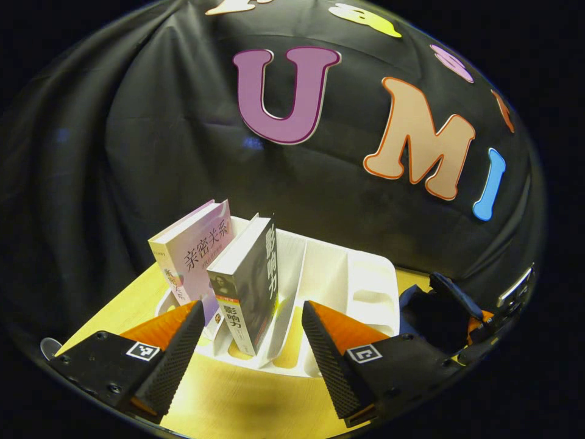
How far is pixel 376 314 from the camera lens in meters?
0.257

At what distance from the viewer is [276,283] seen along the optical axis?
34.6cm

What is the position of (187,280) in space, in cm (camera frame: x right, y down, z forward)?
(-12.0, 8.1, 19.4)

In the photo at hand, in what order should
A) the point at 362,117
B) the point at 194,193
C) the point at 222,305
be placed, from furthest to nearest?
1. the point at 194,193
2. the point at 362,117
3. the point at 222,305

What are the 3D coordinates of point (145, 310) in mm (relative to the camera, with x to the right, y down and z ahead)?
(-278, 205, 263)

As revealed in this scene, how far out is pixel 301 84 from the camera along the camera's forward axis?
1.078 ft

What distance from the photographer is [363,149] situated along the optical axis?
42.1cm

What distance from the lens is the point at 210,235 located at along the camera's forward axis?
24.5 centimetres

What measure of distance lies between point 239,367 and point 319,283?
0.247 m

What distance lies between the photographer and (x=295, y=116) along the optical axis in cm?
39.3

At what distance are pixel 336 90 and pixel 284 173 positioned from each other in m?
0.278

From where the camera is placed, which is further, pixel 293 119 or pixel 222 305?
pixel 293 119

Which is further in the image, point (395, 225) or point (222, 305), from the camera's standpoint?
point (395, 225)

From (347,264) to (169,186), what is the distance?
1.711 feet

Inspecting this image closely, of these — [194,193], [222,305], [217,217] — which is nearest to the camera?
[222,305]

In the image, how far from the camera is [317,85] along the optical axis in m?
0.317

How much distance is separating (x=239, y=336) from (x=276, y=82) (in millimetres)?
568

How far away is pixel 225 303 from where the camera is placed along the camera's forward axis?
0.181m

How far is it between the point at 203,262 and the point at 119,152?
46.3cm

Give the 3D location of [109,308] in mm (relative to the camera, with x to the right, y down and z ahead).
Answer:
(-353, 206, 217)

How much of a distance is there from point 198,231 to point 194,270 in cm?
5.5

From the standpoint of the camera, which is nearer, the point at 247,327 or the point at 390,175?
the point at 247,327

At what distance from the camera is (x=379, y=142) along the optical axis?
40.1 cm
